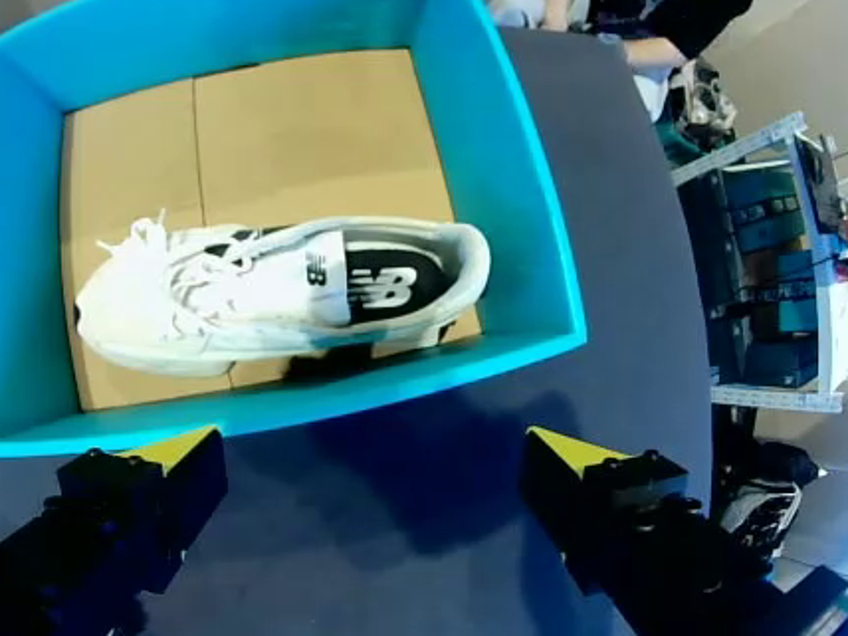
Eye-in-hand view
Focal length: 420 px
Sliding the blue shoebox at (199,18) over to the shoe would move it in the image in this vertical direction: down.
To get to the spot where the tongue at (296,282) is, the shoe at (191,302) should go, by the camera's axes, 6.7 centimetres to the right, 1.2 centimetres up and 0.6 centimetres back.
